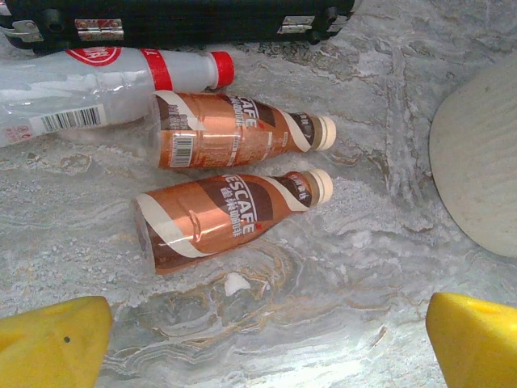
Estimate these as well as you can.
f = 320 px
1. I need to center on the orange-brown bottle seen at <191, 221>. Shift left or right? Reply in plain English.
Relative to the gripper, the orange-brown bottle seen at <191, 221> is on the left.
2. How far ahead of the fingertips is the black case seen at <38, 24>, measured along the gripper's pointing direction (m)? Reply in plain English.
The approach-axis offset between the TCP and the black case seen at <38, 24> is 0.175 m.
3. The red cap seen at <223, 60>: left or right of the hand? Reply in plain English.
From the hand's current position, the red cap seen at <223, 60> is to the left.
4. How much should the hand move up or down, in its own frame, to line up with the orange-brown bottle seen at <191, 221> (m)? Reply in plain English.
The TCP, moving up or down in the gripper's own frame to center on the orange-brown bottle seen at <191, 221>, needs to go 0.032 m down.
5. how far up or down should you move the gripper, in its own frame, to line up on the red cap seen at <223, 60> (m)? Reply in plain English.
For the arm to point straight at the red cap seen at <223, 60>, its up/down shift in the gripper's frame is 0.059 m up.
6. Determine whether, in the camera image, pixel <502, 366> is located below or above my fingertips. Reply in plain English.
In the camera image, pixel <502, 366> is below the fingertips.
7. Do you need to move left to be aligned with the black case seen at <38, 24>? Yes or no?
Yes
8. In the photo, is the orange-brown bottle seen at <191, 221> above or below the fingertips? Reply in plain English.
The orange-brown bottle seen at <191, 221> appears above the fingertips in the photo.
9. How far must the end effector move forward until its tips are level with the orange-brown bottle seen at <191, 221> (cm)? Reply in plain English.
In the pointing direction, the distance still to close between the jaws and the orange-brown bottle seen at <191, 221> is 10.7 cm.
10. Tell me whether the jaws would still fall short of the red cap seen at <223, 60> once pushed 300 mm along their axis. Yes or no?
No
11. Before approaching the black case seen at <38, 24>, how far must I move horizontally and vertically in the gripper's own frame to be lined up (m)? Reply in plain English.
To line the gripper up with the black case seen at <38, 24> in its own frame, it should move 0.158 m left and 0.084 m up.
